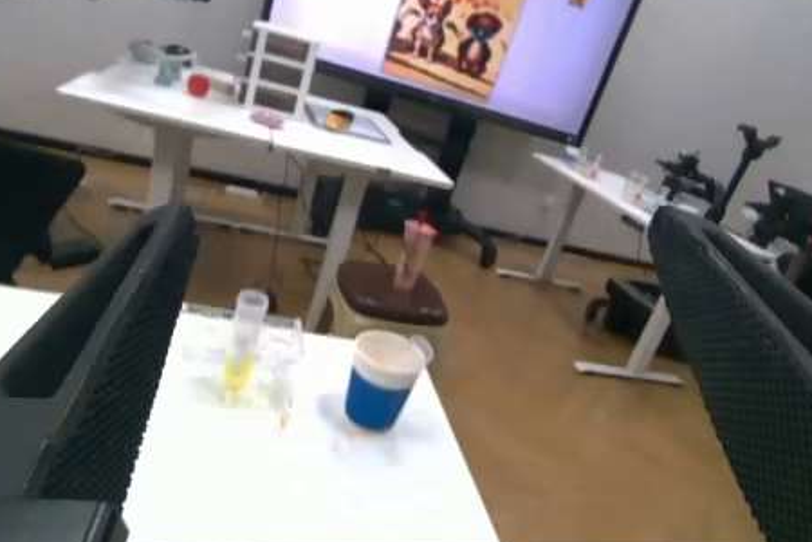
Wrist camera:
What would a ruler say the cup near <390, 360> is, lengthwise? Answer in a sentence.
The span of the cup near <390, 360> along its longest direction is 10.1 cm.

